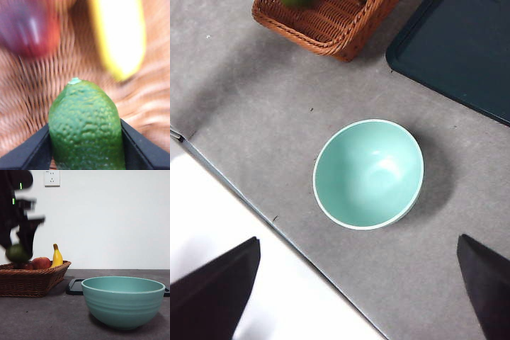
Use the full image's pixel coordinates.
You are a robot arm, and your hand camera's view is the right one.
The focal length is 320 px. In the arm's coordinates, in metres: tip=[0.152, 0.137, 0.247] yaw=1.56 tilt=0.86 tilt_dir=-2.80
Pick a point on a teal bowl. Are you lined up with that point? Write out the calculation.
Teal bowl: at (367, 173)
Where the gripper would land if lowered vertically: (443, 288)
Offset right in the image ≈ -0.074 m
Offset up in the image ≈ 0.130 m
Image right, in the arm's axes = (cos(yaw), sin(yaw)) = (cos(1.56), sin(1.56)) = (0.011, 1.000)
Image up, in the arm's axes = (-sin(yaw), cos(yaw)) = (-1.000, 0.011)
Move = offset right × image right + offset up × image up = -0.074 × (0.011, 1.000) + 0.130 × (-1.000, 0.011) = (-0.131, -0.073) m
Goal = tip + move = (0.152, 0.137) + (-0.131, -0.073) = (0.021, 0.064) m
Distance to move = √((-0.131)² + (-0.073)²) = 0.150 m
Lined up (within 0.02 m)? 0.150 ≥ 0.02, so no
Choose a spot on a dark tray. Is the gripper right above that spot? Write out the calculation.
Dark tray: at (495, 59)
Where the gripper would land if lowered vertically: (443, 288)
Offset right in the image ≈ 0.088 m
Offset up in the image ≈ 0.253 m
Image right, in the arm's axes = (cos(yaw), sin(yaw)) = (cos(1.56), sin(1.56)) = (0.011, 1.000)
Image up, in the arm's axes = (-sin(yaw), cos(yaw)) = (-1.000, 0.011)
Move = offset right × image right + offset up × image up = 0.088 × (0.011, 1.000) + 0.253 × (-1.000, 0.011) = (-0.252, 0.091) m
Goal = tip + move = (0.152, 0.137) + (-0.252, 0.091) = (-0.100, 0.228) m
Distance to move = √((-0.252)² + 0.091²) = 0.268 m
Lined up (within 0.02 m)? 0.268 ≥ 0.02, so no
